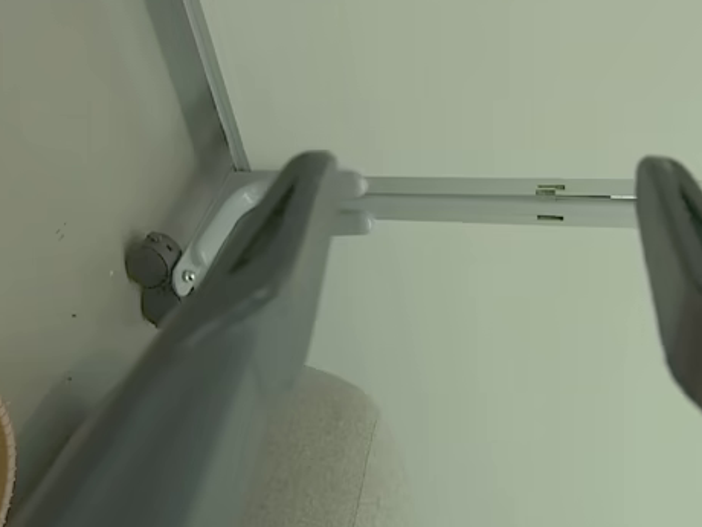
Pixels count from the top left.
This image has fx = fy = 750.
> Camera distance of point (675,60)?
770 mm
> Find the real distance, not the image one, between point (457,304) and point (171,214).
425 mm
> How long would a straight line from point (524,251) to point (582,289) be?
108 mm
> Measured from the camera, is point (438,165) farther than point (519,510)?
Nope
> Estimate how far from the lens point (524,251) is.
1024 mm
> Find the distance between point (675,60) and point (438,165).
323 mm
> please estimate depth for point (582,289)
1050 mm
